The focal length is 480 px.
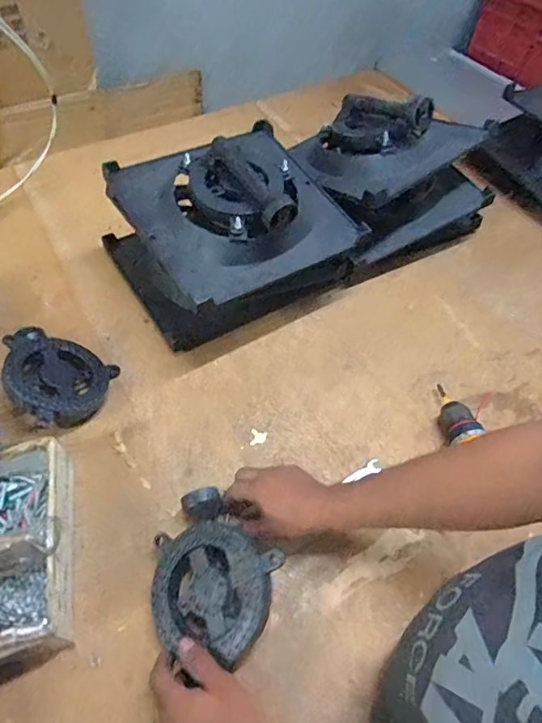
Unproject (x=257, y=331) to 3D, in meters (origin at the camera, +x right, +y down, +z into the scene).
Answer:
(-0.022, -0.050, 0.786)

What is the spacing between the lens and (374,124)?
2.605 feet

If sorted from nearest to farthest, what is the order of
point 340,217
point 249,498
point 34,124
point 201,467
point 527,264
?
1. point 249,498
2. point 201,467
3. point 340,217
4. point 527,264
5. point 34,124

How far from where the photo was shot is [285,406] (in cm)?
69.9

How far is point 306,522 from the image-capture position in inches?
20.60

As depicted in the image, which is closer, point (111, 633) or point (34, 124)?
point (111, 633)

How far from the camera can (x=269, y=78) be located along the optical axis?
75.10 inches

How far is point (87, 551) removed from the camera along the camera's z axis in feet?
1.85

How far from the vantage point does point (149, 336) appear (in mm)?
768

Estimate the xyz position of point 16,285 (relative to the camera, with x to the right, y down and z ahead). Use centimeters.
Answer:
(-44.5, -13.4, 83.5)

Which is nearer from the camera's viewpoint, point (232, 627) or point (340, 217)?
point (232, 627)

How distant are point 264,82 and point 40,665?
80.46 inches

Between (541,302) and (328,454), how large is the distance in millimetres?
506

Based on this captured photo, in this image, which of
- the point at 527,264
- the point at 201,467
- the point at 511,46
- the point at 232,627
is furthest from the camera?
the point at 511,46

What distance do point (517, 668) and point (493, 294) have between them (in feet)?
2.38

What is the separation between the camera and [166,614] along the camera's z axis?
0.51 metres

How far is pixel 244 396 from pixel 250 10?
158.0cm

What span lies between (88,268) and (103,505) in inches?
17.51

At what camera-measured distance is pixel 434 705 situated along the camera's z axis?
30.1 centimetres

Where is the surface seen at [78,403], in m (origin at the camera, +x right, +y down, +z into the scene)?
(-0.258, 0.056, 0.641)

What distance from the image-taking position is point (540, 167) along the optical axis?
38.55 inches

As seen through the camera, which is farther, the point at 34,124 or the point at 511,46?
the point at 511,46

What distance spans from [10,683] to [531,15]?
1739mm
